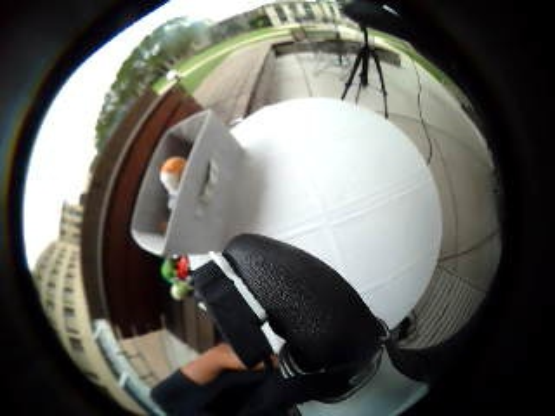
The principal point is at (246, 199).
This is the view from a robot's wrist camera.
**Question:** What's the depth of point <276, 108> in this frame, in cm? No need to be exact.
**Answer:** 43 centimetres

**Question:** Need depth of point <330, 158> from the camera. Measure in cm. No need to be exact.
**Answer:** 29 centimetres

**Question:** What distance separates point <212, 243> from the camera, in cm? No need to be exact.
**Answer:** 32 centimetres

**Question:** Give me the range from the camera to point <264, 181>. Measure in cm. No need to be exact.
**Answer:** 35 centimetres

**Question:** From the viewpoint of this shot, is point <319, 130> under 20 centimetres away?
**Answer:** no

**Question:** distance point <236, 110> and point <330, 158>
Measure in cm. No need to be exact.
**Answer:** 108 centimetres

